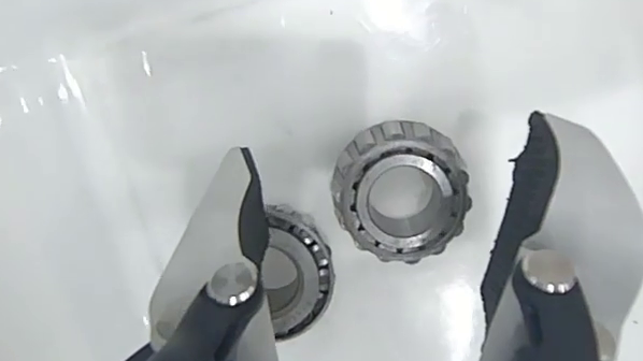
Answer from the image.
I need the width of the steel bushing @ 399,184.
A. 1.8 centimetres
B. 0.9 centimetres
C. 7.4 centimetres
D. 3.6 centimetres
D
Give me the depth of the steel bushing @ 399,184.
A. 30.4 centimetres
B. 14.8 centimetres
B
